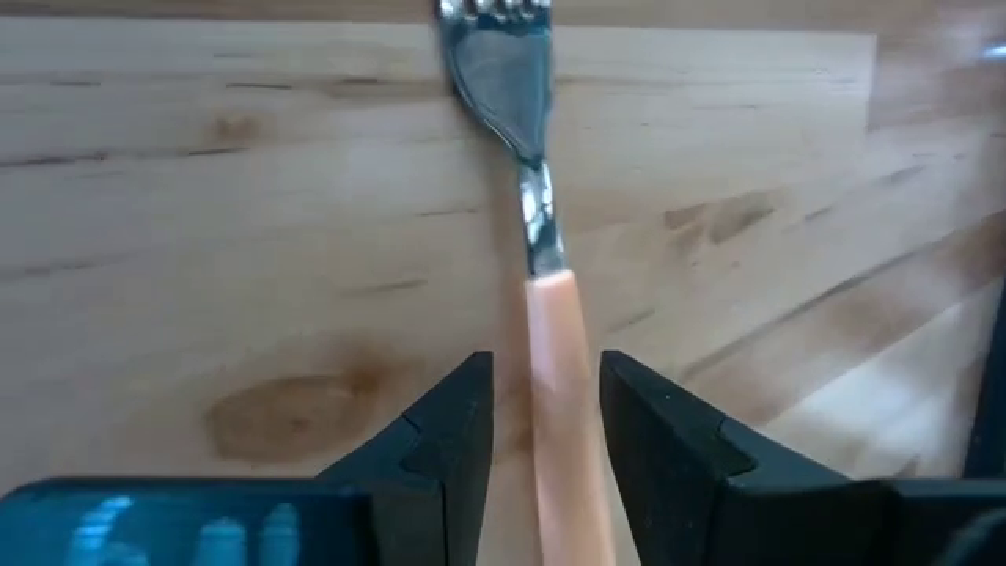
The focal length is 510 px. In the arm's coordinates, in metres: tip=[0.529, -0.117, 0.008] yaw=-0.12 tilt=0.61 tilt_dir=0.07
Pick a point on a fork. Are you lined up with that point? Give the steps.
Fork: at (541, 340)
Where the gripper would land, going straight down: (537, 367)
Gap right in the image ≈ 0.002 m
Gap up in the image ≈ 0.006 m
Image right, in the arm's axes = (cos(yaw), sin(yaw)) = (cos(-0.12), sin(-0.12)) = (0.993, -0.120)
Image up, in the arm's axes = (-sin(yaw), cos(yaw)) = (0.120, 0.993)
Move = gap right × image right + gap up × image up = 0.002 × (0.993, -0.120) + 0.006 × (0.120, 0.993) = (0.003, 0.006) m
Goal = tip + move = (0.529, -0.117) + (0.003, 0.006) = (0.532, -0.111) m
Length of the move = √(0.003² + 0.006²) = 0.007 m
Lined up (within 0.02 m)? 0.007 < 0.02, so yes
